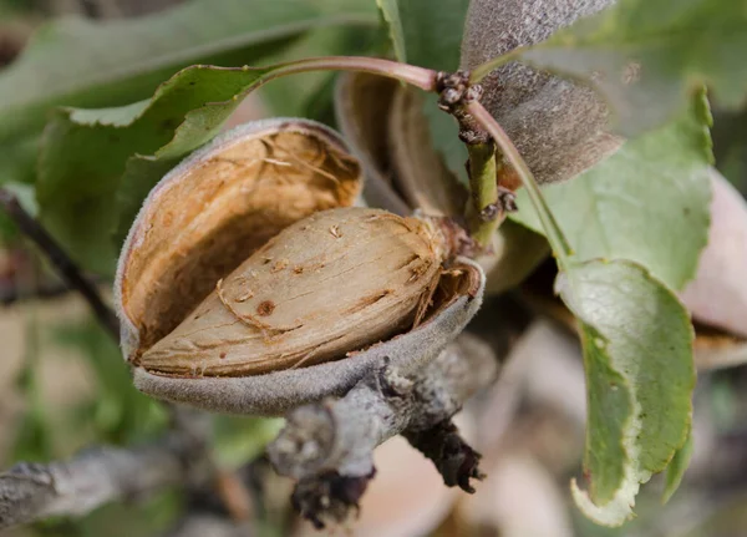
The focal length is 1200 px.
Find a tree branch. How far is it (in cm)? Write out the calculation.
Pixel: (377, 419)
Opposite edges: (280, 474), (497, 364)
Apparent size = sqrt((497 - 280)^2 + (474 - 364)^2) = 243 px
Physical size: about 2.4 cm
Depth = focal length * physical size / apparent size = 1200 * 2.4 / 243 = 11.9 cm
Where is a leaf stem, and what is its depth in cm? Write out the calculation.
Pixel: (360, 66)
Opposite edges: (263, 77), (436, 74)
Apparent size = sqrt((436 - 263)^2 + (77 - 74)^2) = 173 px
Physical size: about 1.9 cm
Depth = focal length * physical size / apparent size = 1200 * 1.9 / 173 = 13.2 cm
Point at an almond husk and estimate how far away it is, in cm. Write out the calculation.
Pixel: (279, 282)
Opposite edges: (117, 279), (483, 277)
Apparent size = sqrt((483 - 117)^2 + (279 - 277)^2) = 366 px
Physical size: about 4.1 cm
Depth = focal length * physical size / apparent size = 1200 * 4.1 / 366 = 13.4 cm
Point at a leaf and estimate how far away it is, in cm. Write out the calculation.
Pixel: (629, 380)
Opposite edges: (629, 263), (629, 517)
Apparent size = 517 - 263 = 254 px
Physical size: about 2.8 cm
Depth = focal length * physical size / apparent size = 1200 * 2.8 / 254 = 13.2 cm
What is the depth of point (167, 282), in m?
0.141
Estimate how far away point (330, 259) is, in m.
0.132
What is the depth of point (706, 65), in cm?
10.6
